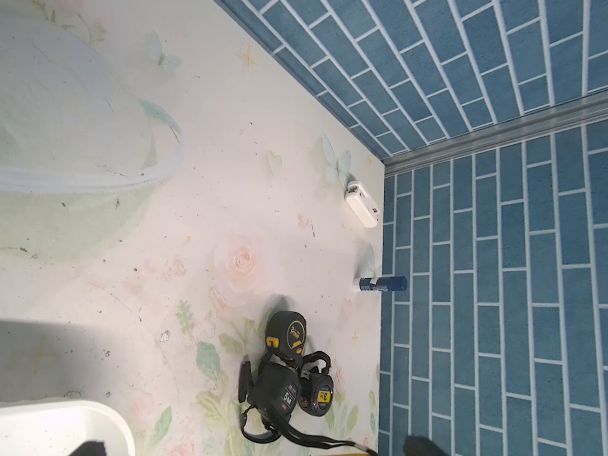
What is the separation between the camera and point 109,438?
21.5 centimetres

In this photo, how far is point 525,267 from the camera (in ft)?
2.165

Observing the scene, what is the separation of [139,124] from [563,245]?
0.717 m

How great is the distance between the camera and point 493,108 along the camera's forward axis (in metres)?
0.705

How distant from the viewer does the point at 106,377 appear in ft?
0.832

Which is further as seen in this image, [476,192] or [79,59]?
[476,192]

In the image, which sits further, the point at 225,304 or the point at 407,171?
the point at 407,171

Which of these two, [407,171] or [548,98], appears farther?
[407,171]

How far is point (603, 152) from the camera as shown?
2.113 feet

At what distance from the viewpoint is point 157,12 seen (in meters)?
0.354

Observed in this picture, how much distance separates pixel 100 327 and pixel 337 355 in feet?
1.444

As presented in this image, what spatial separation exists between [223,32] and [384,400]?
0.756 metres

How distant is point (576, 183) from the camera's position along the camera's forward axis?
0.652 m

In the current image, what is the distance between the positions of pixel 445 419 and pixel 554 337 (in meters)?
0.246

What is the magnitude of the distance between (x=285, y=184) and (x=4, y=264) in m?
0.377

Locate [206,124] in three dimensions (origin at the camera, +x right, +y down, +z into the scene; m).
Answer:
(-0.126, -0.119, 0.393)

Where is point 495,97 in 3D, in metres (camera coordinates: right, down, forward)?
(0.342, -0.218, 0.675)

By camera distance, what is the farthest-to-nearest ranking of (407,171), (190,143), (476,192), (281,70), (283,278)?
(407,171)
(476,192)
(281,70)
(283,278)
(190,143)

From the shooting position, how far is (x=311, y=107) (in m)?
0.604

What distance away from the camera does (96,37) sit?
0.293m

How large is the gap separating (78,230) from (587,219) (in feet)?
2.557

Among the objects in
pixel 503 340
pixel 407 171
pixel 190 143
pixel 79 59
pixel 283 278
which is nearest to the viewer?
pixel 79 59

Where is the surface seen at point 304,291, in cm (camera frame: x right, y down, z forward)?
(-0.3, 10.3, 52.7)
